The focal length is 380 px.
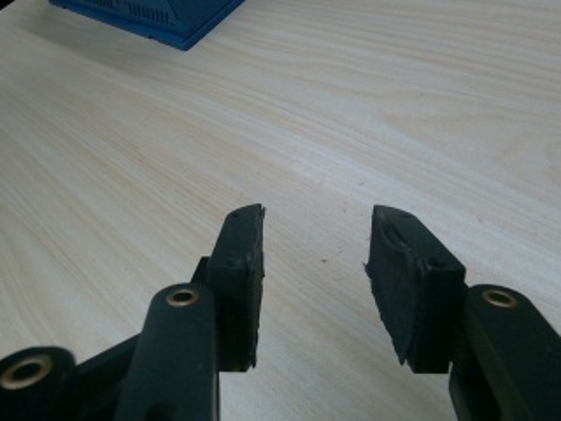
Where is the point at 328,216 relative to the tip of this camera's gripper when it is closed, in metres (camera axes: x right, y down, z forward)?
(0.013, -0.003, 0.070)

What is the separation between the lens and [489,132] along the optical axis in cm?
18.5

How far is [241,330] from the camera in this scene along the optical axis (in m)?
0.077

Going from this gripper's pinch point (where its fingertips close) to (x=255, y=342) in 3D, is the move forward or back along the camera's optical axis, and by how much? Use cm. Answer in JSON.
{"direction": "back", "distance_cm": 3.2}

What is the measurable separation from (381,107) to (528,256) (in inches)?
4.19

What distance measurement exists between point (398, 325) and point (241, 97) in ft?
0.650

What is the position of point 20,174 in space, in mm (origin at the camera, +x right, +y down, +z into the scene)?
(-179, -25, 262)

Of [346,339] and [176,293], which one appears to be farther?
[346,339]

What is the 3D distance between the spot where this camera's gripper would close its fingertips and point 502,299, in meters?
0.054

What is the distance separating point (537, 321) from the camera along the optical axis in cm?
6.3

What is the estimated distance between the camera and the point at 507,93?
194mm

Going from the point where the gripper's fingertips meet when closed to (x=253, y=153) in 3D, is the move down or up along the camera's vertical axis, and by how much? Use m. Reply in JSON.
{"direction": "up", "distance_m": 0.039}

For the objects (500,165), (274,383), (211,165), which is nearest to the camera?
(274,383)

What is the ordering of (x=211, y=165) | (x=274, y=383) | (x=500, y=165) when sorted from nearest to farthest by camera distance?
1. (x=274, y=383)
2. (x=500, y=165)
3. (x=211, y=165)

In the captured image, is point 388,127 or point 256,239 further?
point 388,127

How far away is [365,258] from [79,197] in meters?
0.177

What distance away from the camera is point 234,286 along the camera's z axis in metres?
0.074

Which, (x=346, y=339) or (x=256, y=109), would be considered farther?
(x=256, y=109)

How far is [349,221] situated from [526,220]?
0.073 metres

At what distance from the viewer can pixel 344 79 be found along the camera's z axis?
0.759ft

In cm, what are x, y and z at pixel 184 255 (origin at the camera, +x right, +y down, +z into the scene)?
(-4.8, 2.2, 19.2)

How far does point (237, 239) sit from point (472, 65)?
0.194 m

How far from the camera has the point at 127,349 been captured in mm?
67

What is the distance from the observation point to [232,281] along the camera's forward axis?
0.074m

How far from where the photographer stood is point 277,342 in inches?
6.16

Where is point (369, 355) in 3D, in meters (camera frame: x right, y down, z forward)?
(0.034, 0.055, 0.145)

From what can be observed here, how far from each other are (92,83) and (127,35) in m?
0.061
